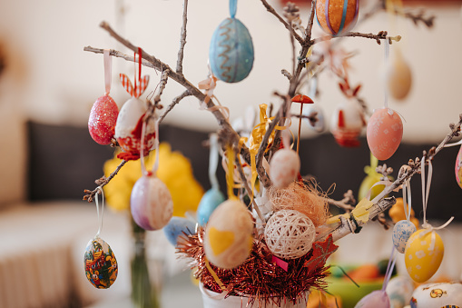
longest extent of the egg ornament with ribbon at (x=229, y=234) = 6.1 cm
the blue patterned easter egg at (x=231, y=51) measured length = 5.7 cm
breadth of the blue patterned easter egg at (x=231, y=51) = 3.9 cm
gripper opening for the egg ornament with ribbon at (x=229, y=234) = 4.2 cm
